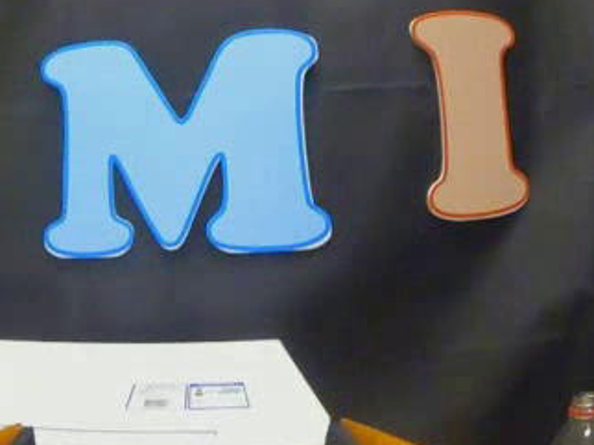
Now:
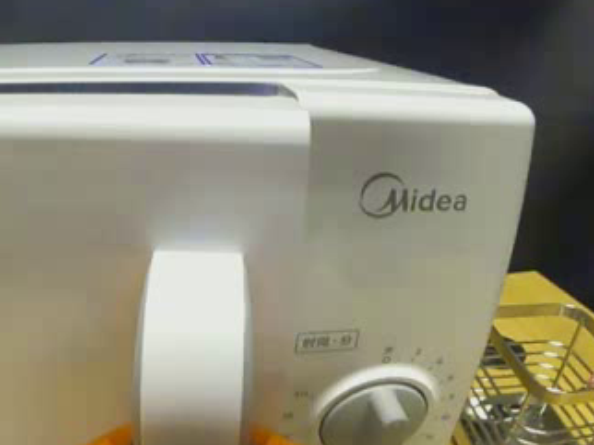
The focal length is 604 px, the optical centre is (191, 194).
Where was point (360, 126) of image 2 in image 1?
out of view
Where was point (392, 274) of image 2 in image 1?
out of view
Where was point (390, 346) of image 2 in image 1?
out of view
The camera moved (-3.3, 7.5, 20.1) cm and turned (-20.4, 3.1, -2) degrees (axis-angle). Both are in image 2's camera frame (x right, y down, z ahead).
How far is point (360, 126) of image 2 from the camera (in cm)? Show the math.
Match in image 1: out of view, so can't triangulate
Estimated depth: about 14.0 cm
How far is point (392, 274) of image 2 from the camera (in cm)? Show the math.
Match in image 1: out of view, so can't triangulate
Estimated depth: about 15.4 cm
